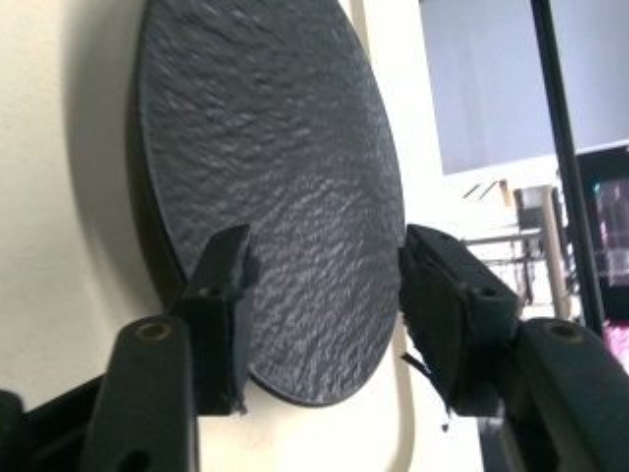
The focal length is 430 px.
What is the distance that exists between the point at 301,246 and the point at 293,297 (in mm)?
27

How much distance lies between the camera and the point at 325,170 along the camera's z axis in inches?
9.31

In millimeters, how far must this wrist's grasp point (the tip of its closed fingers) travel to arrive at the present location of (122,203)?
70

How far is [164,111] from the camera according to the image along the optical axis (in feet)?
0.446

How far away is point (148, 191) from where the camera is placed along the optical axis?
0.144 metres

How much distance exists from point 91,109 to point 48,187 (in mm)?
30

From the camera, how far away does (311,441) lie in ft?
0.694

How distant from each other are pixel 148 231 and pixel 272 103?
91 mm

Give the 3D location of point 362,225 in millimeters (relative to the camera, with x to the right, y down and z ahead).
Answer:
(29, -7, 259)

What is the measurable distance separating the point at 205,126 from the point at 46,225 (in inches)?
2.56

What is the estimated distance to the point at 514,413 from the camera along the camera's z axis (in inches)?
2.76

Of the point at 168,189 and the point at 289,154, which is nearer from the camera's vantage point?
the point at 168,189

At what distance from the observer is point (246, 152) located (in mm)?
177

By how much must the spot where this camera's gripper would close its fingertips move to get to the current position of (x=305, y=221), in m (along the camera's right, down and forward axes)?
(-0.007, -0.014, 0.098)

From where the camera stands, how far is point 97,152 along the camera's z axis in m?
0.129

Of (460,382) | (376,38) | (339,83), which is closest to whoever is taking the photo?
(460,382)

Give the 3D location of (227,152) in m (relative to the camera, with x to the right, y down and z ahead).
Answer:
(-0.034, -0.033, 0.165)

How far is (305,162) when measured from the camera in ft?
0.718

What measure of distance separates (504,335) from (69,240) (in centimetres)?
11.2

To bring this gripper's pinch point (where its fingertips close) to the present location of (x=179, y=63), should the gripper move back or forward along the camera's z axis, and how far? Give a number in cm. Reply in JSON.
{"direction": "forward", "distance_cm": 3.2}

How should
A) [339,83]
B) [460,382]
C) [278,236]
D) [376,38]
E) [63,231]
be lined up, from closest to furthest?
[460,382] → [63,231] → [278,236] → [339,83] → [376,38]

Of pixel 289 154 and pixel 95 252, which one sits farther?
pixel 289 154

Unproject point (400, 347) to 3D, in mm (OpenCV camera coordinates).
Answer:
(63, 82, 319)

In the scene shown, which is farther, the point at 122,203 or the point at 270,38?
the point at 270,38

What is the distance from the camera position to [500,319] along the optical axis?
7.3 centimetres

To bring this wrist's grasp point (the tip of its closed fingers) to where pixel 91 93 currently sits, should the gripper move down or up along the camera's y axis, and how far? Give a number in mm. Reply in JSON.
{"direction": "up", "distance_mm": 51}
